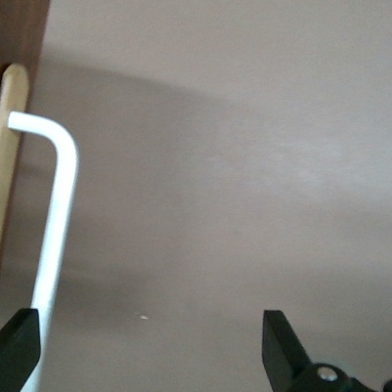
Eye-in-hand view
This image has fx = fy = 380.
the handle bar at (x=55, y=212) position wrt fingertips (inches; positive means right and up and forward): (-2, +2, +0)
